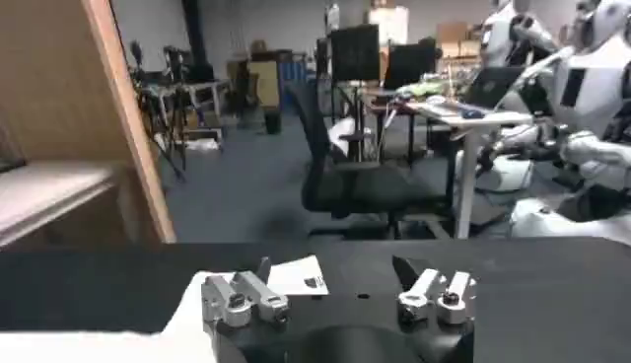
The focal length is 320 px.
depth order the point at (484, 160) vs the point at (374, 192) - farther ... the point at (484, 160)
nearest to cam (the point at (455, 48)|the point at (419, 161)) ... the point at (419, 161)
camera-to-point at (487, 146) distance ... 1.8 m
